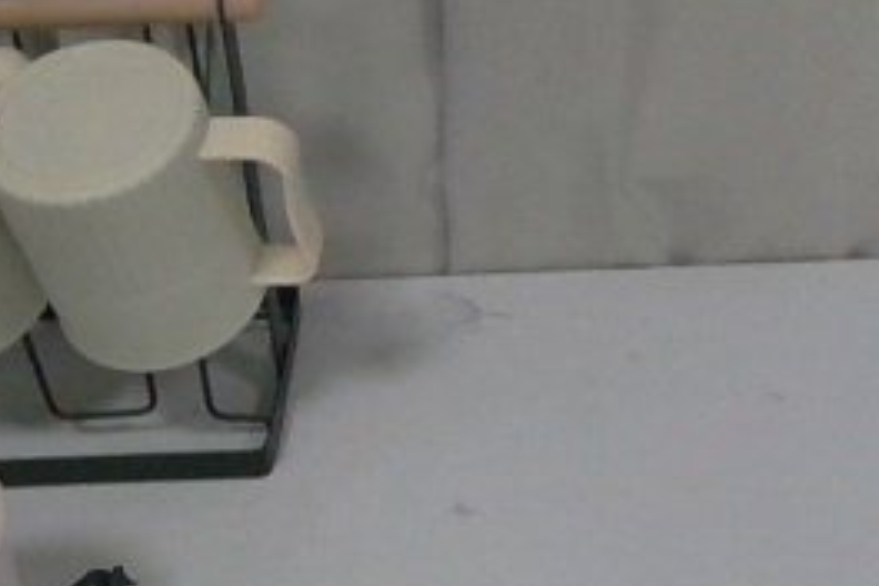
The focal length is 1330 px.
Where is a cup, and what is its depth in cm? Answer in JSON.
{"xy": [108, 164], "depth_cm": 42.3}
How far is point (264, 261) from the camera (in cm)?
49.5
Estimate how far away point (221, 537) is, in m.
0.49
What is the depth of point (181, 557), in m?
0.49
